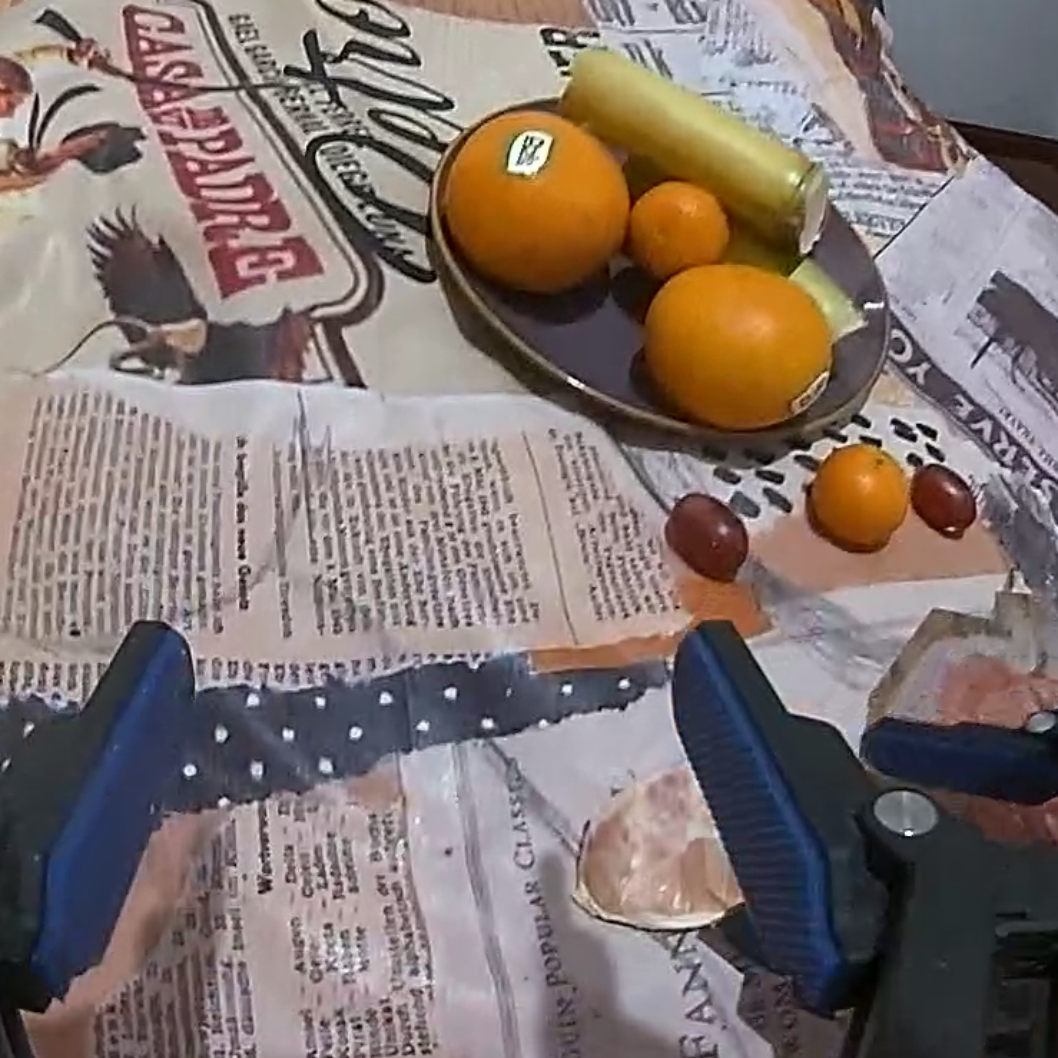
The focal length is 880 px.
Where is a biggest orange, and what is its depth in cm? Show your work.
Pixel: (534, 193)
Edge pixels: (451, 158), (618, 247)
Size in pixels = sqrt((618 - 451)^2 + (247 - 158)^2) = 189 px
Physical size ≈ 6.5 cm
Depth = focal length * physical size / size in pixels = 880 * 6.5 / 189 = 30.3 cm
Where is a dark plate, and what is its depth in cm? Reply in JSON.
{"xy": [574, 342], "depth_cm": 30.8}
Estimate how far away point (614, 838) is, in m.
0.182
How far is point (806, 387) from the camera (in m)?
0.257
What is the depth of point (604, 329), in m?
0.317
